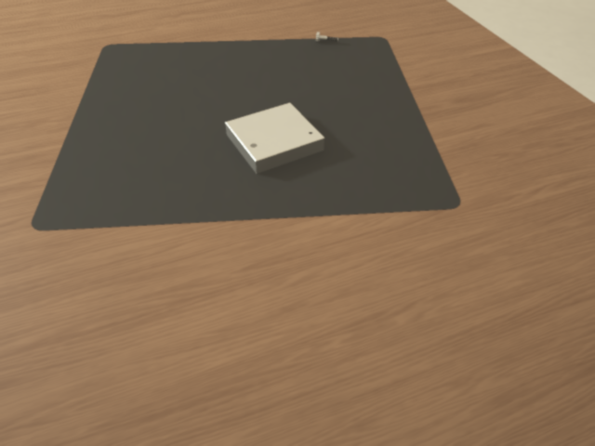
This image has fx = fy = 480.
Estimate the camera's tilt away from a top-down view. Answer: 43°
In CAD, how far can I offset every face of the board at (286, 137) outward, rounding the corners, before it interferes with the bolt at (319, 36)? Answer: 19.4 centimeters
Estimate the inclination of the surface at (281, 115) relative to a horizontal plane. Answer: 0°
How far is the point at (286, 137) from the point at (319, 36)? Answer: 27.0 centimeters
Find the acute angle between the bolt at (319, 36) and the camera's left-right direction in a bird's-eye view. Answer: 13°
